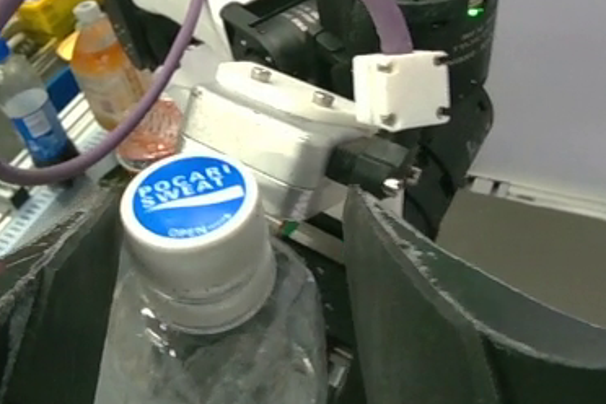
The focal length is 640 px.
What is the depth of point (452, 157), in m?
0.251
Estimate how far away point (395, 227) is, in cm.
11.6
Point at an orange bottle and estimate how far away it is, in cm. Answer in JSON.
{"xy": [109, 80], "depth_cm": 88.5}
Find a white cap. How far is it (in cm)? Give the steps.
Position in the image: (193, 217)
Opposite edges: (176, 155), (222, 330)
Apparent span = √((222 − 176)² + (330 − 155)²) = 181 px
Real span ≈ 3.9 cm
Depth = focal length × real span ÷ apparent span = 640 × 3.9 ÷ 181 = 13.8 cm
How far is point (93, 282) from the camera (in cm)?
11.3
